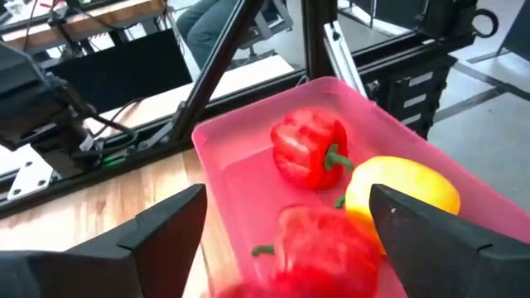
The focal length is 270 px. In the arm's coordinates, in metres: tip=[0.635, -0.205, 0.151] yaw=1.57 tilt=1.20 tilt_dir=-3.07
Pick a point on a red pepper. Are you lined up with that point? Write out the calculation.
Red pepper: at (319, 249)
Spot straight below the gripper: (309, 285)
Error right in the picture: about 0.009 m
Error up in the picture: about 0.021 m
Picture right, in the arm's axes = (cos(yaw), sin(yaw)) = (cos(1.57), sin(1.57)) = (0.001, 1.000)
Picture up, in the arm's axes = (-sin(yaw), cos(yaw)) = (-1.000, 0.001)
Move = error right * picture right + error up * picture up = 0.009 * (0.001, 1.000) + 0.021 * (-1.000, 0.001) = (-0.021, 0.009) m
New position = tip + move = (0.635, -0.205) + (-0.021, 0.009) = (0.614, -0.196) m
Length of the move = sqrt((-0.021)^2 + 0.009^2) = 0.023 m
Lined up (within 0.02 m)? 0.023 >= 0.02, so no
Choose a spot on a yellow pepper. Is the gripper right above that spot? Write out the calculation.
Yellow pepper: at (407, 176)
Spot straight below the gripper: (309, 285)
Error right in the picture: about 0.083 m
Error up in the picture: about 0.072 m
Picture right, in the arm's axes = (cos(yaw), sin(yaw)) = (cos(1.57), sin(1.57)) = (0.001, 1.000)
Picture up, in the arm's axes = (-sin(yaw), cos(yaw)) = (-1.000, 0.001)
Move = error right * picture right + error up * picture up = 0.083 * (0.001, 1.000) + 0.072 * (-1.000, 0.001) = (-0.072, 0.083) m
New position = tip + move = (0.635, -0.205) + (-0.072, 0.083) = (0.563, -0.122) m
Length of the move = sqrt((-0.072)^2 + 0.083^2) = 0.110 m
Lined up (within 0.02 m)? 0.110 >= 0.02, so no
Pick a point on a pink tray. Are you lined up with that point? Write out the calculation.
Pink tray: at (249, 177)
Spot straight below the gripper: (309, 285)
Error right in the picture: about -0.059 m
Error up in the picture: about 0.150 m
Picture right, in the arm's axes = (cos(yaw), sin(yaw)) = (cos(1.57), sin(1.57)) = (0.001, 1.000)
Picture up, in the arm's axes = (-sin(yaw), cos(yaw)) = (-1.000, 0.001)
Move = error right * picture right + error up * picture up = -0.059 * (0.001, 1.000) + 0.150 * (-1.000, 0.001) = (-0.150, -0.059) m
New position = tip + move = (0.635, -0.205) + (-0.150, -0.059) = (0.485, -0.264) m
Length of the move = sqrt((-0.150)^2 + (-0.059)^2) = 0.161 m
Lined up (within 0.02 m)? 0.161 >= 0.02, so no
